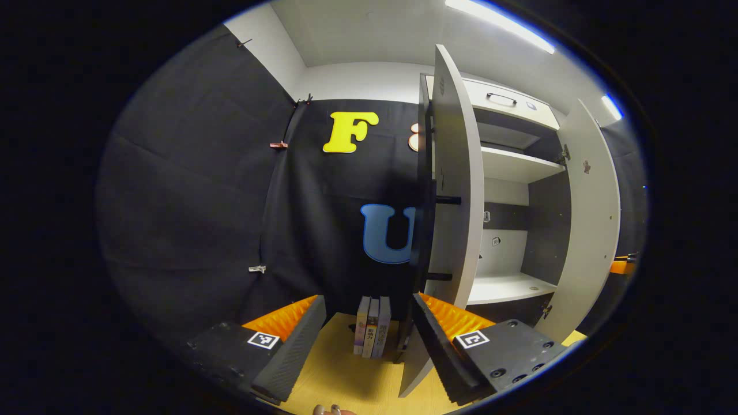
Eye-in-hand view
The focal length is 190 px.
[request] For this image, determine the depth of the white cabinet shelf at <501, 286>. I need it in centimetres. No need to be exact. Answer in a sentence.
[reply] Measured from the camera, the white cabinet shelf at <501, 286> is 44 cm away.
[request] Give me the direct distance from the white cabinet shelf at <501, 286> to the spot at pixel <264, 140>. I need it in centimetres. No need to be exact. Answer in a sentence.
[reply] The distance separating the white cabinet shelf at <501, 286> and the spot at pixel <264, 140> is roughly 115 cm.
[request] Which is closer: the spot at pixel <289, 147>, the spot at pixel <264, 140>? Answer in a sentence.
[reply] In the depth comparison of the spot at pixel <289, 147> and the spot at pixel <264, 140>, the closer one is the spot at pixel <264, 140>.
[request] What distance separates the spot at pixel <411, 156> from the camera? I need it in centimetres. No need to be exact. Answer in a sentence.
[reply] The spot at pixel <411, 156> has a depth from the camera of 94 cm.
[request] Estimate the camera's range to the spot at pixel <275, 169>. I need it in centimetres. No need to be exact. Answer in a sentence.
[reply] In this image, the depth of the spot at pixel <275, 169> is roughly 81 cm.
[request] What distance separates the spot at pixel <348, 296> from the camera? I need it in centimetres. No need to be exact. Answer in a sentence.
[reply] The spot at pixel <348, 296> lies at roughly 87 cm from the camera.
